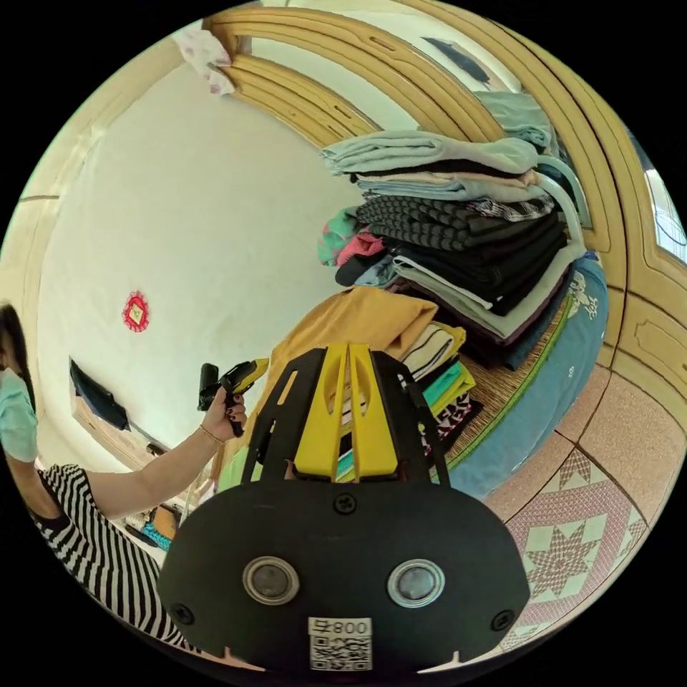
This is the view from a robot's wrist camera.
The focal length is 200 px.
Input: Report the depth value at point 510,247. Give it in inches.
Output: about 11.5 in
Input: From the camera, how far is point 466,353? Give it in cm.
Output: about 50.4 cm
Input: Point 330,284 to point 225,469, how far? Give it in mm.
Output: about 1576 mm
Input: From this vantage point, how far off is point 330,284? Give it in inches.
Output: about 55.1 in
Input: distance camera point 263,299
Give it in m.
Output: about 1.321 m
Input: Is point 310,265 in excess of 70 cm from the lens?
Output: yes
